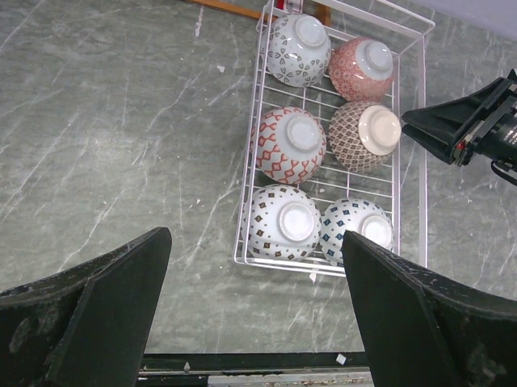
To reach the leaf-patterned bowl at column 299, row 52, the hand has to go right.
The lateral offset of the rack at column 333, row 183 from the gripper fingertips is 12.4cm to the right.
For the fingers to line up with the brown-patterned bowl at column 365, row 131, the hand should shift 15.0cm to the right.
